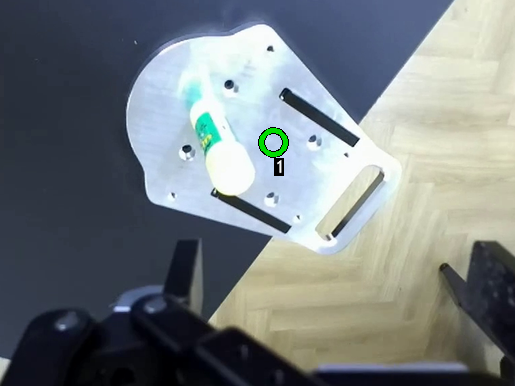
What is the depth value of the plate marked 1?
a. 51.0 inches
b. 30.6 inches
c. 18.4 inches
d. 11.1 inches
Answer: c. 18.4 inches
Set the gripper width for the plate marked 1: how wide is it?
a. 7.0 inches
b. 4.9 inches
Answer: a. 7.0 inches
